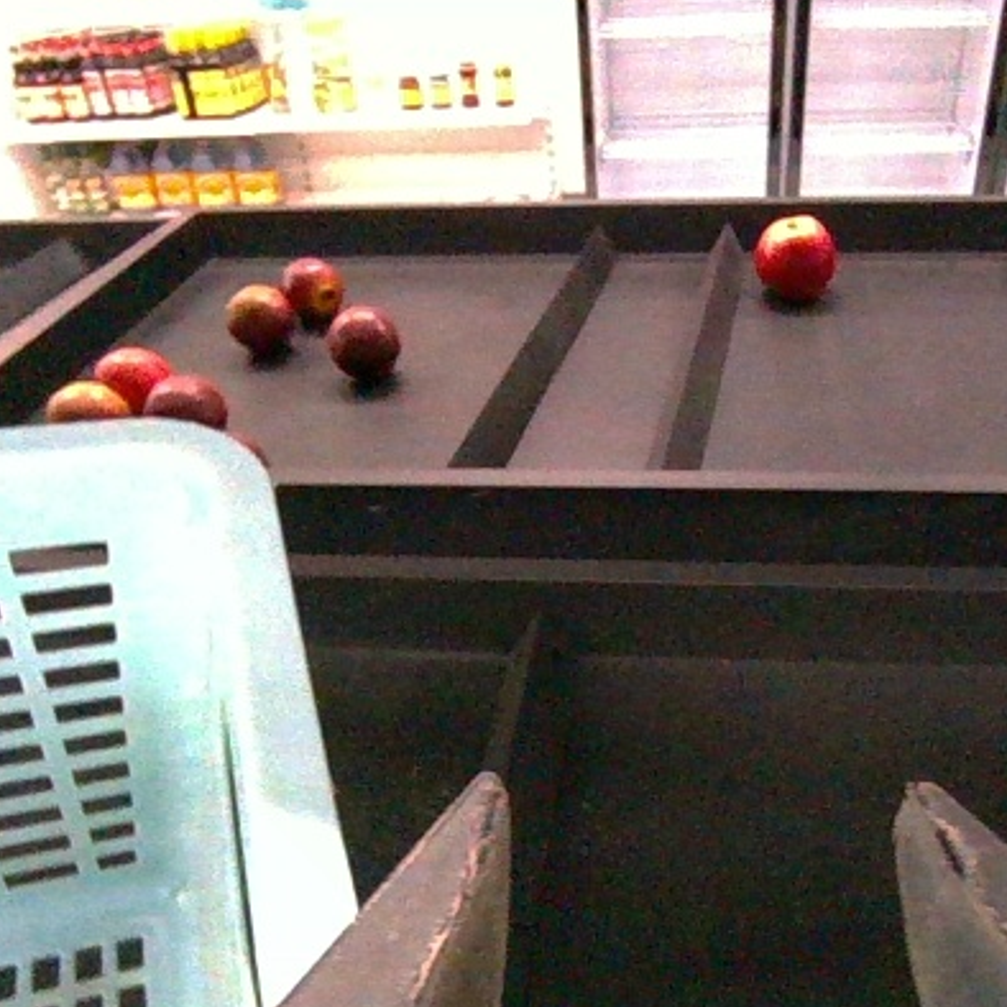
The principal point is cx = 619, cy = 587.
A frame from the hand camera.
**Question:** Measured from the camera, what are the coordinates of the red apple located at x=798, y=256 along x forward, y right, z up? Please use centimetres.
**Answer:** (113.5, 20.0, 37.0)

